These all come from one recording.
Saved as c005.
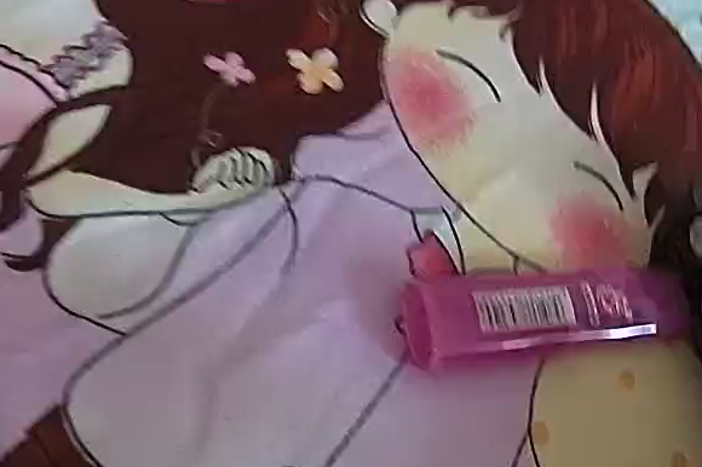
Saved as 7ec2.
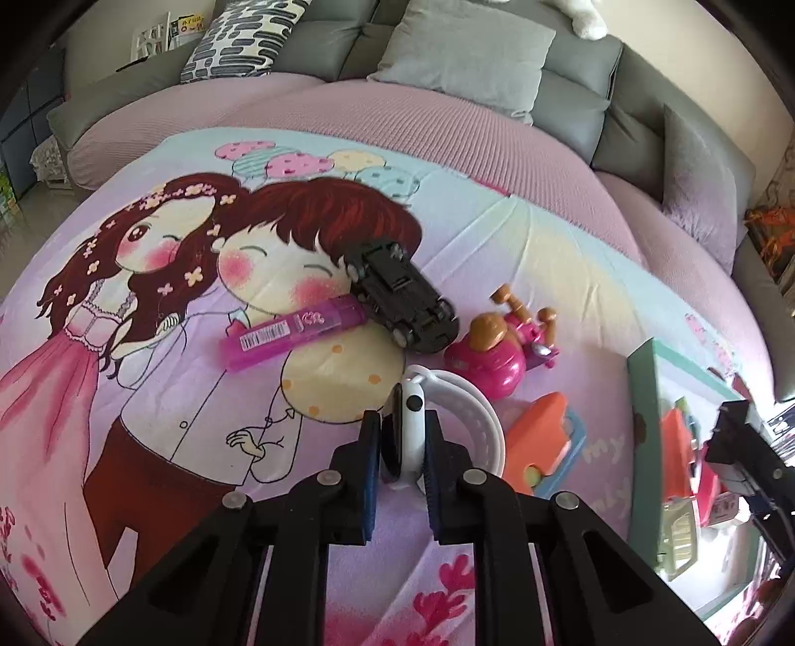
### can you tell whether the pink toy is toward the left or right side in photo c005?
right

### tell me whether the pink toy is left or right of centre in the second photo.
left

